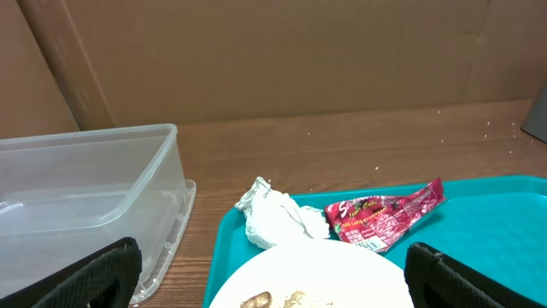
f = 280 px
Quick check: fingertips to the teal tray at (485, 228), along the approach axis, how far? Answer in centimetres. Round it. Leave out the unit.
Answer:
16
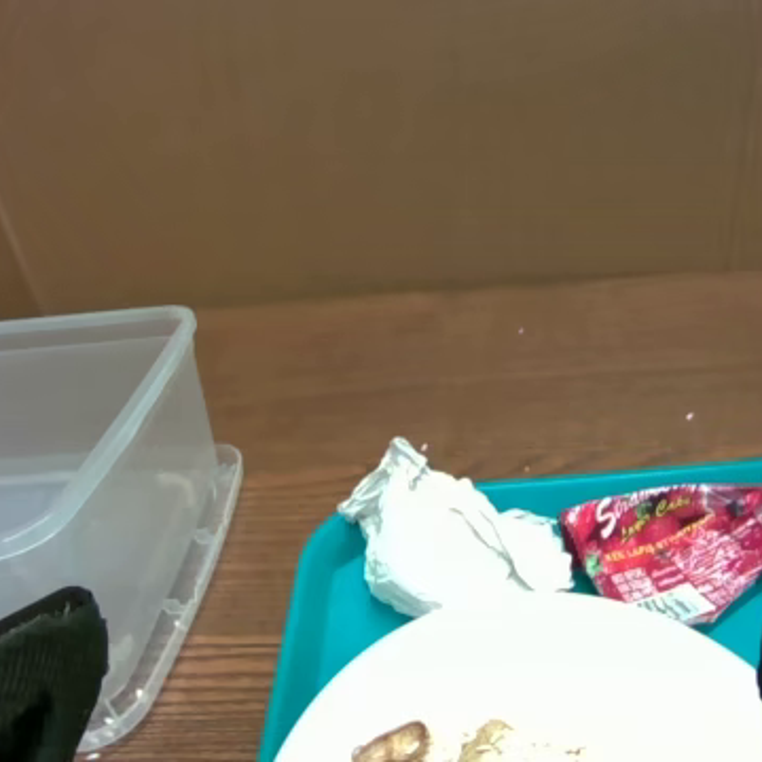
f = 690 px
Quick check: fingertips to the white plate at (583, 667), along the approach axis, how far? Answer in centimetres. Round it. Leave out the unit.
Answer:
11
